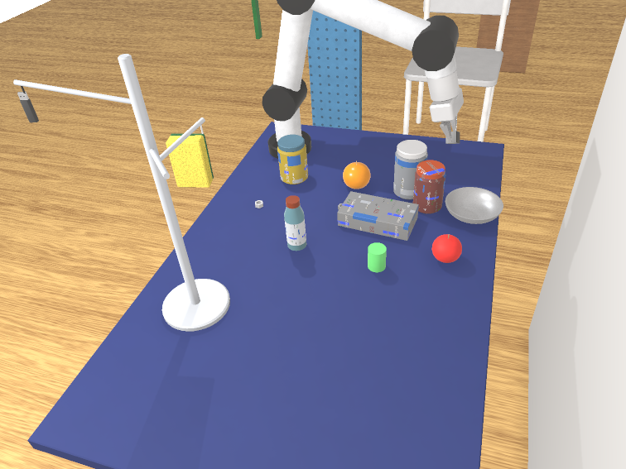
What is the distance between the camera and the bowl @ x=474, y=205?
about 1.26 meters
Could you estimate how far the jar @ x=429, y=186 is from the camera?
about 1.19 meters
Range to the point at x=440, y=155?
about 1.45 meters
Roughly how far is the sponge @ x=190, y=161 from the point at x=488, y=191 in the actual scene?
about 0.71 meters
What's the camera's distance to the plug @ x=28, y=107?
about 0.80 meters
